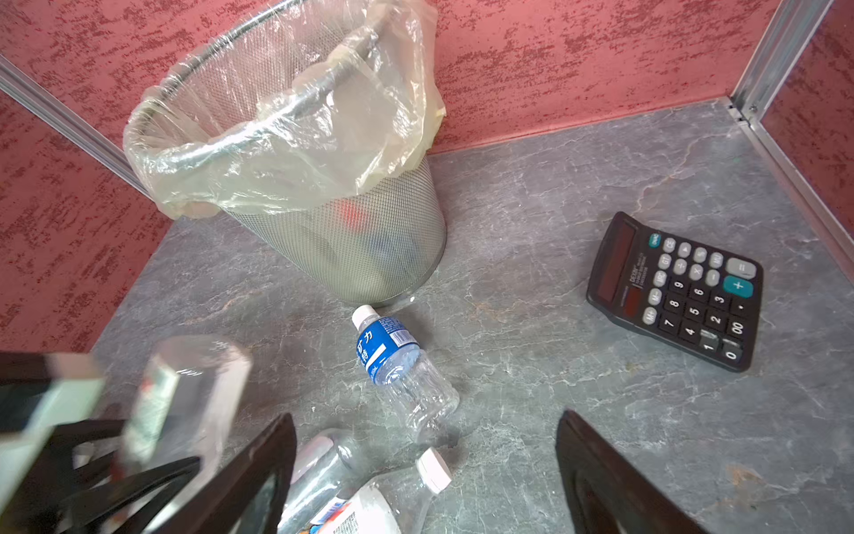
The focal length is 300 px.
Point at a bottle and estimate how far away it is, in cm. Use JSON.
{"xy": [416, 390], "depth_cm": 35.5}
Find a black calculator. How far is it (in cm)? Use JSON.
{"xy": [677, 290], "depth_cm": 30.6}
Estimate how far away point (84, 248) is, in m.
0.63
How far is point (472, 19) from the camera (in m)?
0.41
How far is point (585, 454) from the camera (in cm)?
7.8
